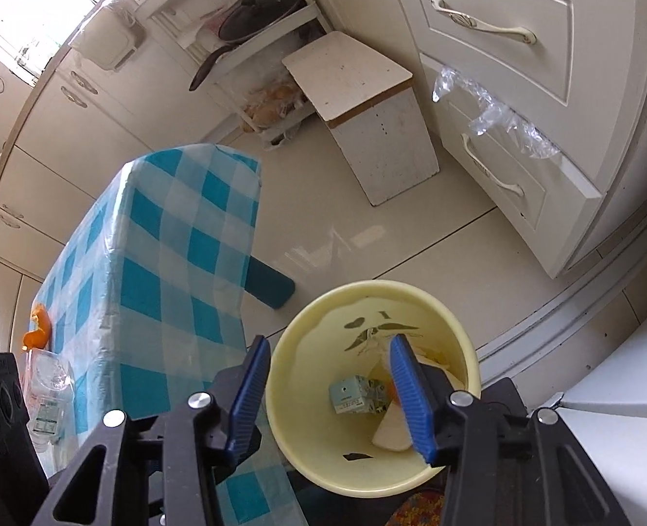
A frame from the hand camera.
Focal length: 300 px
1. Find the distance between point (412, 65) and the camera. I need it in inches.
About 15.9 in.
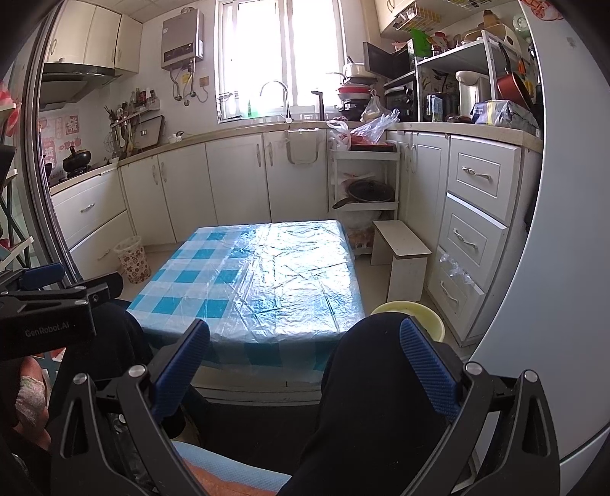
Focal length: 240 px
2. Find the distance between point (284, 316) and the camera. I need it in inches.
About 15.3 in.
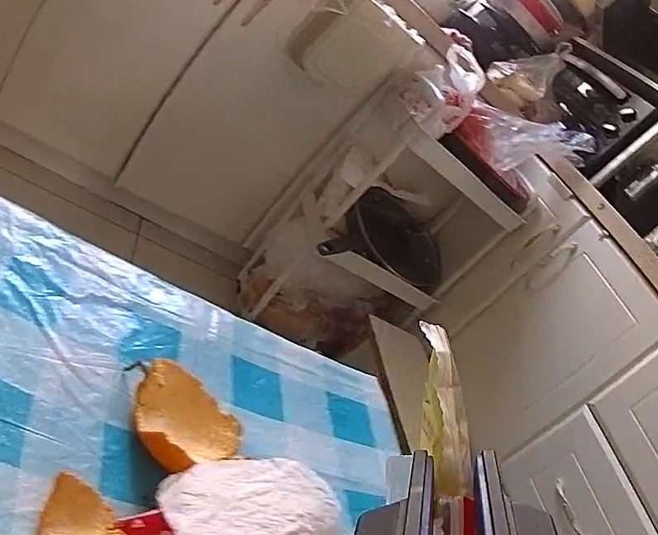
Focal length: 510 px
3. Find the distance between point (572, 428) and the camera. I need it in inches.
About 30.4 in.
